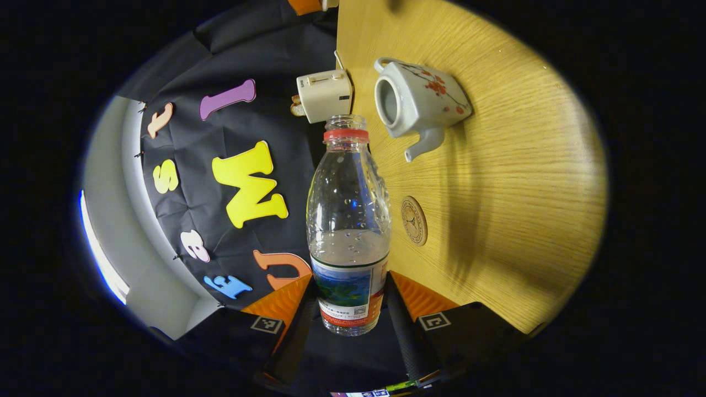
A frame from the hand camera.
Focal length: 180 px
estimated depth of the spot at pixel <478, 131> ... 10.9 centimetres
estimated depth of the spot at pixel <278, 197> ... 55.7 centimetres
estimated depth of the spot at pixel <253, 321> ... 5.7 centimetres
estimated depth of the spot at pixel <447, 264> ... 21.0 centimetres
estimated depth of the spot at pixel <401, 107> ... 9.9 centimetres
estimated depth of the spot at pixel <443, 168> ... 18.3 centimetres
